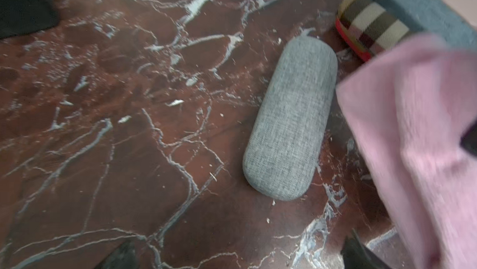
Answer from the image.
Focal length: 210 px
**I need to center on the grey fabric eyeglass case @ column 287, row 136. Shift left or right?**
From what I can see, right.

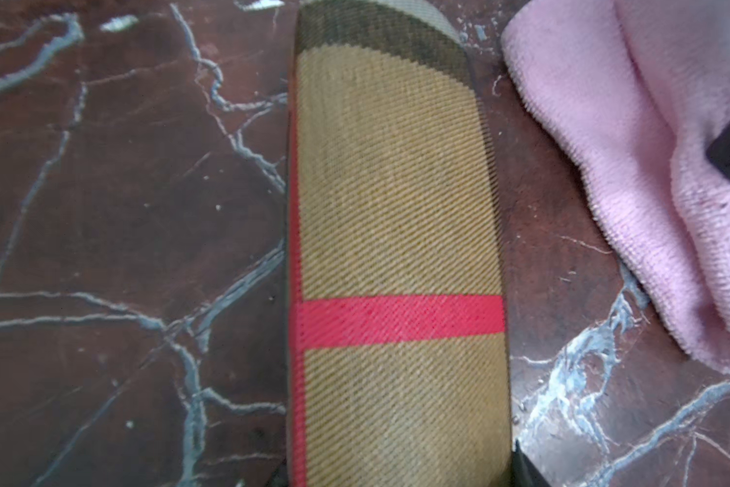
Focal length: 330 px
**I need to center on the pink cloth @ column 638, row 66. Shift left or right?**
From what I can see, right.

